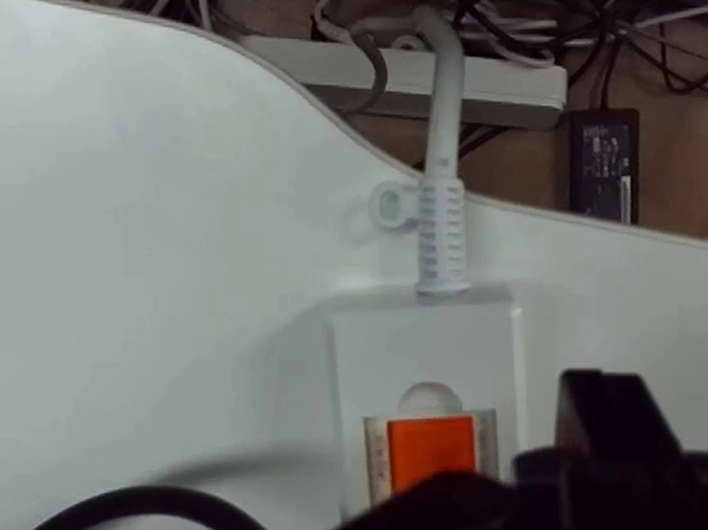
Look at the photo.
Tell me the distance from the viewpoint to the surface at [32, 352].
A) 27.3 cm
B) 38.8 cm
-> A
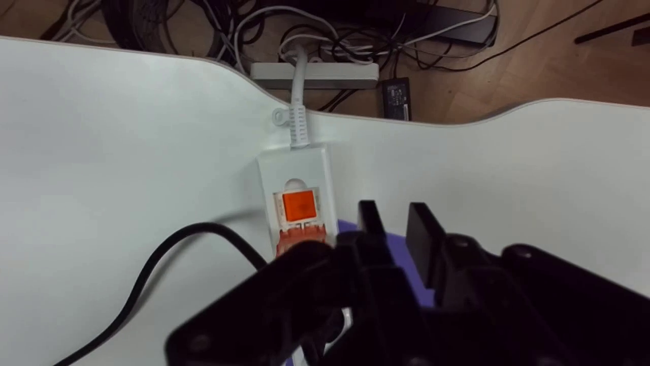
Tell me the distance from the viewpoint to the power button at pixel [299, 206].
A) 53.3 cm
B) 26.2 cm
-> B
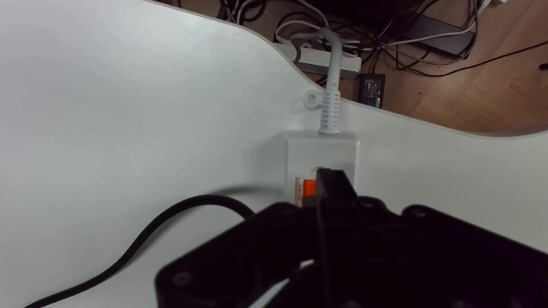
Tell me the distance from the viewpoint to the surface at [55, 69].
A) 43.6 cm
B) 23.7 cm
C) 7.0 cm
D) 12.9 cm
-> B
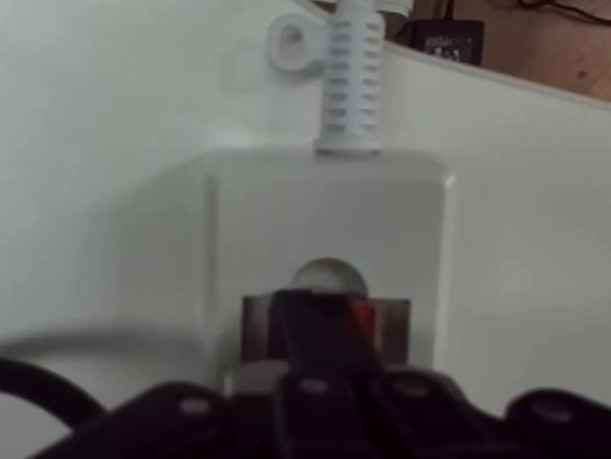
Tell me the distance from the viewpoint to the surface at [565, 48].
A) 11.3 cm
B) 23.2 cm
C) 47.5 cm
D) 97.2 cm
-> D
